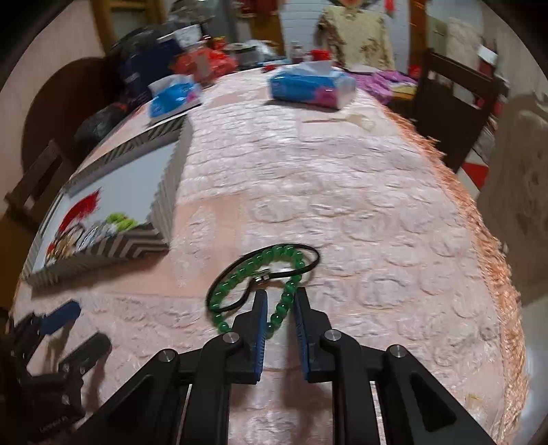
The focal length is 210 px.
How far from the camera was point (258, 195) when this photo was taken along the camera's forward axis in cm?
18.2

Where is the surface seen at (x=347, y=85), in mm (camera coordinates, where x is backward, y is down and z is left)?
(-265, -263, -119)

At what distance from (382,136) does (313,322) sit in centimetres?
24.7

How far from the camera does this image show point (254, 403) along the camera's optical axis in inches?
3.69

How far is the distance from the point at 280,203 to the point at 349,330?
11.1cm

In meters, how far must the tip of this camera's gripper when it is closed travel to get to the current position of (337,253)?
0.052

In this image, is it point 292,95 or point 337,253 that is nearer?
point 337,253

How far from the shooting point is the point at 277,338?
11.5 cm

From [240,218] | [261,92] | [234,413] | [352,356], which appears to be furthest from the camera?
[261,92]

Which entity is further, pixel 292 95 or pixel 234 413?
pixel 292 95

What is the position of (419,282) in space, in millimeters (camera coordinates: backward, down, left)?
(-119, 27, -98)

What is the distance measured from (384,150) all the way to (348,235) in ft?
0.434

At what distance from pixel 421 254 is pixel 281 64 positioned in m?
0.783

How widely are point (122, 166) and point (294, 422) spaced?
0.405 metres

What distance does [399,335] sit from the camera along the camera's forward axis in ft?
0.337

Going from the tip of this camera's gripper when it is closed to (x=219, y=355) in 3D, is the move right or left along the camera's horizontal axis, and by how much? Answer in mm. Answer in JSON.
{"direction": "left", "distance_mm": 21}

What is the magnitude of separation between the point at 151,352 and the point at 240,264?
93 mm

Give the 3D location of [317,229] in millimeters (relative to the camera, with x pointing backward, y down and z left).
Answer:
(-154, -10, -31)

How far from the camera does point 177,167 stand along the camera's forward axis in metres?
0.202

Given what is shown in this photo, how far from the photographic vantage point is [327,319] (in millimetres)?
90

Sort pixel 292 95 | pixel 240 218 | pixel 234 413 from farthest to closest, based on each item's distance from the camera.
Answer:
1. pixel 292 95
2. pixel 240 218
3. pixel 234 413

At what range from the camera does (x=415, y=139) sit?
21.1 centimetres

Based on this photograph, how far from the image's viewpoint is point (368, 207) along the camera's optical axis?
6.27 inches

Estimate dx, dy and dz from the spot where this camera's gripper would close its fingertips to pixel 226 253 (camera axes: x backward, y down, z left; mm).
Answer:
(-23, -29, 37)

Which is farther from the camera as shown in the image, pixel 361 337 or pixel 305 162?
pixel 305 162

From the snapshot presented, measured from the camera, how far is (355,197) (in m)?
0.167

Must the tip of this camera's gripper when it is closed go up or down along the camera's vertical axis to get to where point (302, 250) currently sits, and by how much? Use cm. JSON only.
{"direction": "up", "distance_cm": 3.1}
